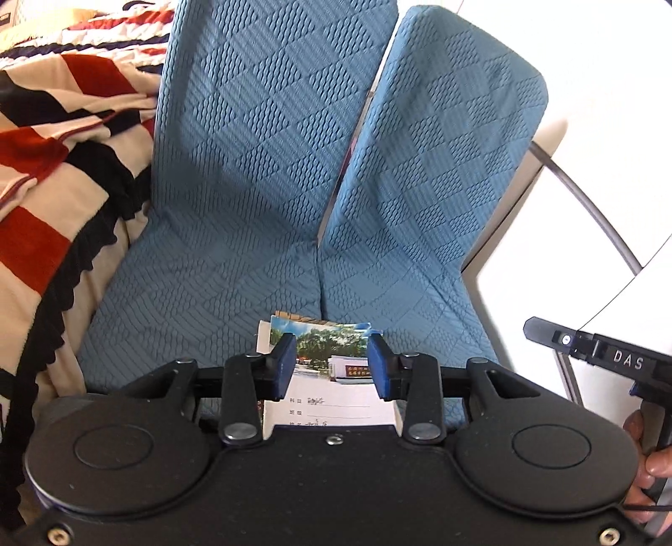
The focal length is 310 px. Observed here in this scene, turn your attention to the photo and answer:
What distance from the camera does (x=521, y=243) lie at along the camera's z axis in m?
0.67

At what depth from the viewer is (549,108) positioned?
56.2 cm

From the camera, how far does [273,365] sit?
0.10 metres

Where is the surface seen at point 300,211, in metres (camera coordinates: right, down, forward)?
(-0.075, -0.108, 0.622)

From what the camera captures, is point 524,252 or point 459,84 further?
point 524,252

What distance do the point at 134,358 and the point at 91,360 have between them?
0.236ft

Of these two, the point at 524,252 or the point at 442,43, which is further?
the point at 524,252

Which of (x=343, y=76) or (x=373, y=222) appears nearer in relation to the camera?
(x=343, y=76)

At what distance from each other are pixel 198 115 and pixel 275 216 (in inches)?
10.18

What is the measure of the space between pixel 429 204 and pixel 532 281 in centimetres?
31.1

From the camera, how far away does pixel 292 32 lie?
1.294 feet

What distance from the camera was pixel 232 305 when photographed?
1.609 ft

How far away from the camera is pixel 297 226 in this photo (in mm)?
641

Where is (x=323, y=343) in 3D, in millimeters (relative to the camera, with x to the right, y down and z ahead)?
(-21, 116, 446)

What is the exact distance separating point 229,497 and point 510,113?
0.67 m

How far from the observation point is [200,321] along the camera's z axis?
1.469 ft

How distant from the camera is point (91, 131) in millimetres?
366

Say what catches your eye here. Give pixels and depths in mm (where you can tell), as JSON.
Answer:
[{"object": "grey cable", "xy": [588, 201]}, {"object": "blue sofa seat", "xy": [189, 303], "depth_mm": 463}]
